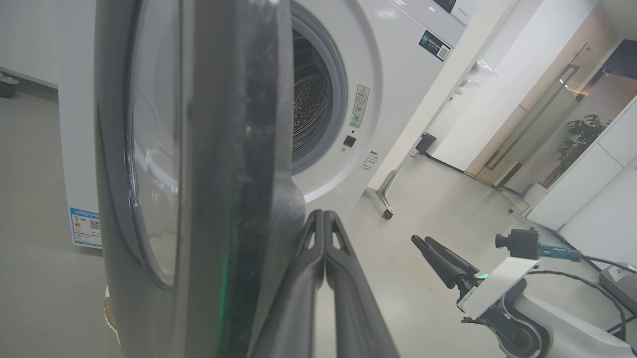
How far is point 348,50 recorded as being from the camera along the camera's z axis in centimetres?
41.4
